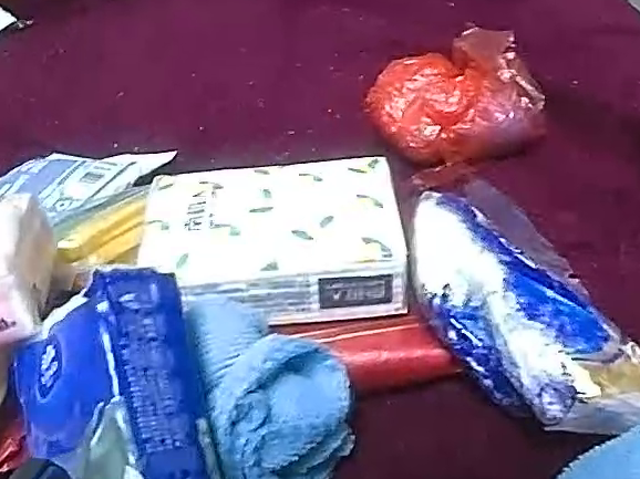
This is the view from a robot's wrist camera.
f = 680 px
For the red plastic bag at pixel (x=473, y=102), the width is 6.5 cm.
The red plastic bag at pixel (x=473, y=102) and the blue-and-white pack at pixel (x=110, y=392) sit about 19.3 cm from each other.
